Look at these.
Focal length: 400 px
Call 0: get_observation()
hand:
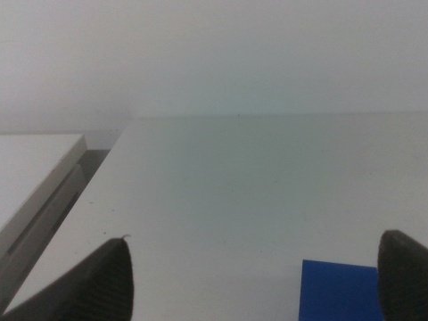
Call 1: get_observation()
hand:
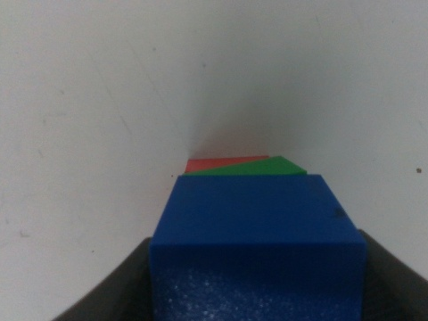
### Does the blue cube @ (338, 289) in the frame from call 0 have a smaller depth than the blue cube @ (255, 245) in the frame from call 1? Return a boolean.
False

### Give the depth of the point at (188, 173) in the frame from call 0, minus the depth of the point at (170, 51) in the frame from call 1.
10.2 inches

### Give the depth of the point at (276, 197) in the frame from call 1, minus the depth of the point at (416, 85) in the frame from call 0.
-17.4 inches

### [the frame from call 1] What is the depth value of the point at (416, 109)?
9.6 inches

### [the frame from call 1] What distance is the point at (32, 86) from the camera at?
9.2 inches

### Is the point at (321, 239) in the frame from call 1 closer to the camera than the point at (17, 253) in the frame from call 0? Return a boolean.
True

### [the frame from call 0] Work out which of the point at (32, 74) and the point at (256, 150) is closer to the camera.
The point at (256, 150)

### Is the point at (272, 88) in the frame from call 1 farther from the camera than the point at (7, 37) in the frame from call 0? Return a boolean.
False

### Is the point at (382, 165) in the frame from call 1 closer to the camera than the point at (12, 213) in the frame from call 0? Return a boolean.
True

